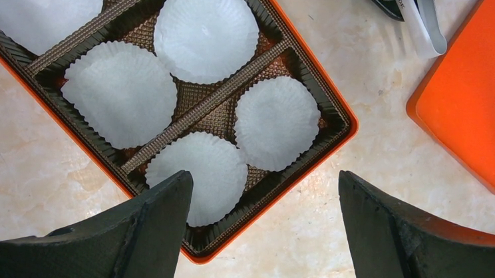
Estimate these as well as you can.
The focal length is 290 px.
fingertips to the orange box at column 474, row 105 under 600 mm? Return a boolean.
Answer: True
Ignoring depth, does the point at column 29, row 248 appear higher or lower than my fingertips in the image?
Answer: Lower
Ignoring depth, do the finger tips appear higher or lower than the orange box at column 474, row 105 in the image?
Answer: Lower
